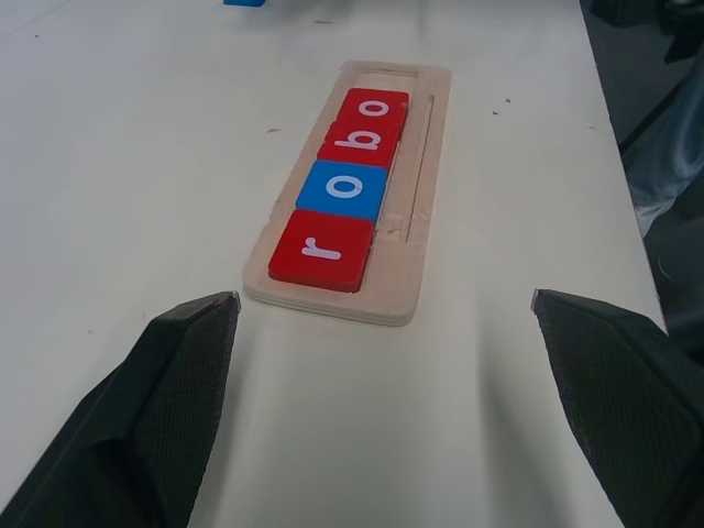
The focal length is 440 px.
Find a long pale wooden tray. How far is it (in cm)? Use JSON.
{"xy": [387, 297], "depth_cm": 14.4}
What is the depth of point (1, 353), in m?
0.14
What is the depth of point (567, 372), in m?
0.09
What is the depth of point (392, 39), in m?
0.28
